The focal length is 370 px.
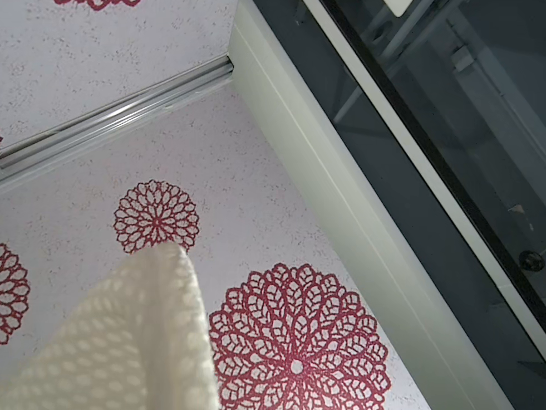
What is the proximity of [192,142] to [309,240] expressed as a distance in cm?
31.4

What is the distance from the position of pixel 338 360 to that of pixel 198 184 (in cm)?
43.2

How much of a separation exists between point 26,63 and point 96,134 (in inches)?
7.63

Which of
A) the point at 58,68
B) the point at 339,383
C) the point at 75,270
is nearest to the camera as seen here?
the point at 58,68

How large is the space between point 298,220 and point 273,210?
2.22 inches

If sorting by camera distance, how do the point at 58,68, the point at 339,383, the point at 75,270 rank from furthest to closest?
1. the point at 339,383
2. the point at 75,270
3. the point at 58,68

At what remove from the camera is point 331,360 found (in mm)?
727

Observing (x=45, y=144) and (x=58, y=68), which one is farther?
(x=45, y=144)

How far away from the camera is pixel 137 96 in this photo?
29.62 inches

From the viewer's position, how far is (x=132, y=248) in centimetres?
68.9

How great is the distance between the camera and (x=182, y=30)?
69.4 centimetres

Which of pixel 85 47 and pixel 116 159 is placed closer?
pixel 85 47

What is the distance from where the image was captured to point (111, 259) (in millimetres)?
673

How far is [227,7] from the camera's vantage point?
0.723 meters

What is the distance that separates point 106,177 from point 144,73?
20.4cm

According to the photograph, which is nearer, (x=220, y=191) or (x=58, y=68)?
(x=58, y=68)

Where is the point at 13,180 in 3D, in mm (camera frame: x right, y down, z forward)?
(-496, -45, 660)

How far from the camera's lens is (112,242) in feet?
2.241

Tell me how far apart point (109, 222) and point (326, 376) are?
507mm

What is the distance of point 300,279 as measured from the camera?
0.761 metres

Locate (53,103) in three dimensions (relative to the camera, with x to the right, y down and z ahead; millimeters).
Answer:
(-390, -167, 636)

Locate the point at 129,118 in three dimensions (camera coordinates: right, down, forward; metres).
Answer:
(-0.295, -0.161, 0.744)

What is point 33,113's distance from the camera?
623 mm
